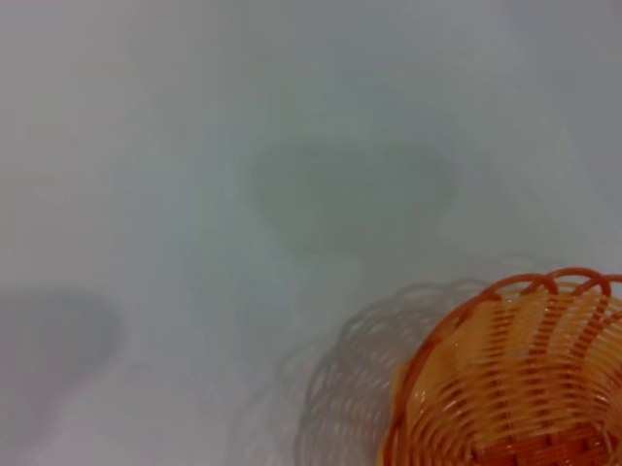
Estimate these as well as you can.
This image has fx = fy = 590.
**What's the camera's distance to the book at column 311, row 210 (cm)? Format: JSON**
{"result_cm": null}

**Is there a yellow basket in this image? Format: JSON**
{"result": true}

